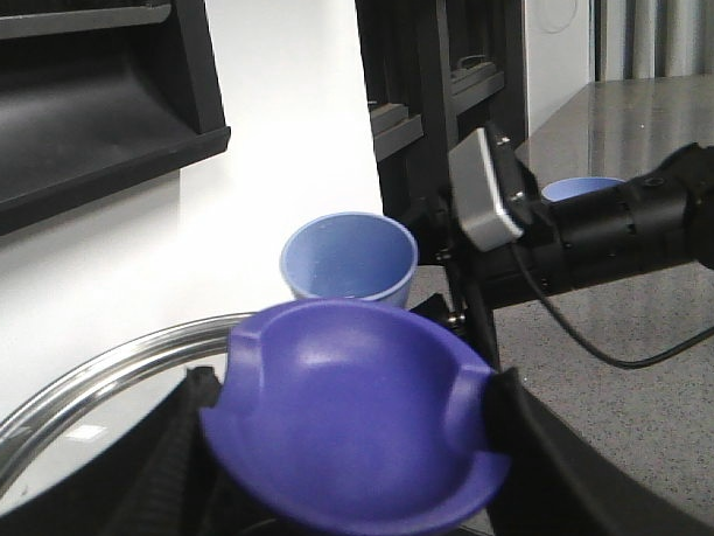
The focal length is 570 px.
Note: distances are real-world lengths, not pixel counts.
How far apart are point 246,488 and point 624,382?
0.626 metres

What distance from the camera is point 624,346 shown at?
690 millimetres

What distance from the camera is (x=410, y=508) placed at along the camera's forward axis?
103 millimetres

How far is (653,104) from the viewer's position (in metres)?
1.838

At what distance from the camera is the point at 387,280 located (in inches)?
15.74

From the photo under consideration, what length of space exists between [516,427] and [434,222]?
29.2cm

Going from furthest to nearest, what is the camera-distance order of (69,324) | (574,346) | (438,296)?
1. (574,346)
2. (69,324)
3. (438,296)

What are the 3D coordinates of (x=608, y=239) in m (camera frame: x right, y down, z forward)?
(0.145, -0.016, 0.334)

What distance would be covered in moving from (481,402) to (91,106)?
0.437m

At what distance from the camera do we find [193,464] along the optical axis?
10.2 centimetres

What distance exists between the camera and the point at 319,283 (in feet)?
1.278

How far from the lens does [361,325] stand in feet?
0.443

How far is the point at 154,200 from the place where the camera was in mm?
551

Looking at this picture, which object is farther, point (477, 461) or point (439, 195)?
point (439, 195)

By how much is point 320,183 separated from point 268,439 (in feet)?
2.272

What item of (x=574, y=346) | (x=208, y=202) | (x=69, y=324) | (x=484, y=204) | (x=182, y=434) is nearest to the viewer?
(x=182, y=434)

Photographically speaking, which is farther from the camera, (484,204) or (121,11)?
(121,11)

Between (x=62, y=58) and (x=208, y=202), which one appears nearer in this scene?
(x=62, y=58)

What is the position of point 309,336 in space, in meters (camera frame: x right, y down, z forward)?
(-0.011, 0.016, 0.131)

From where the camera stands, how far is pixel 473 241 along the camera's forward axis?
30.9 cm

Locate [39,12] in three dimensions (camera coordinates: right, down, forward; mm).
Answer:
(-215, -173, 386)

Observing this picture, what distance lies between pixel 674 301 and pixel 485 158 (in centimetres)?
58.2

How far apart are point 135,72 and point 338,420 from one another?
46.0cm
